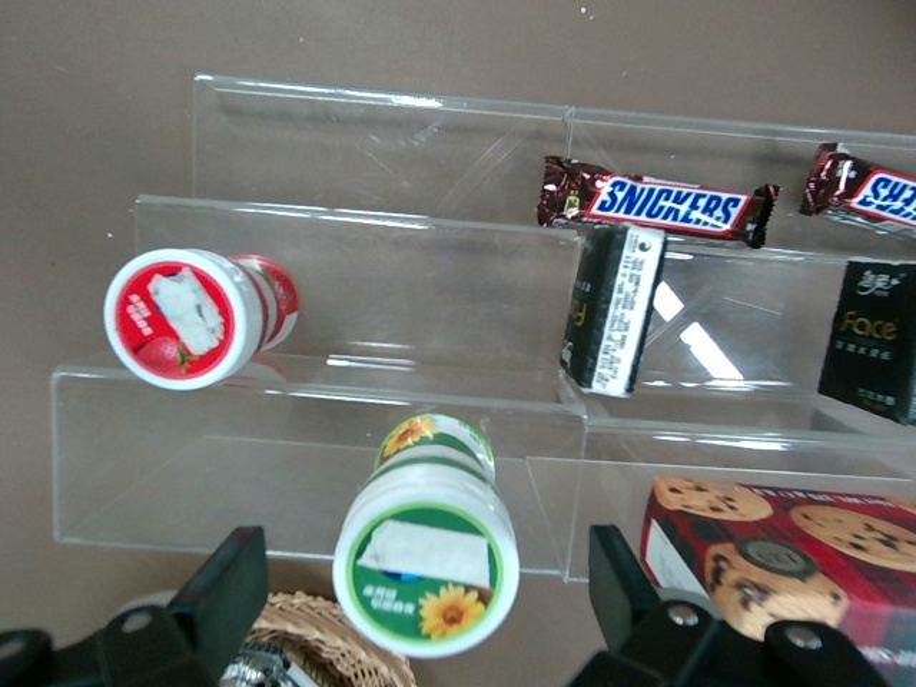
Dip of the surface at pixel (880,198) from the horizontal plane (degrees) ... 15
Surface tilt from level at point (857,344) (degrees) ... 88
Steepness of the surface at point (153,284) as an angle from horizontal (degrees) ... 1
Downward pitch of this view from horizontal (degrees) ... 82
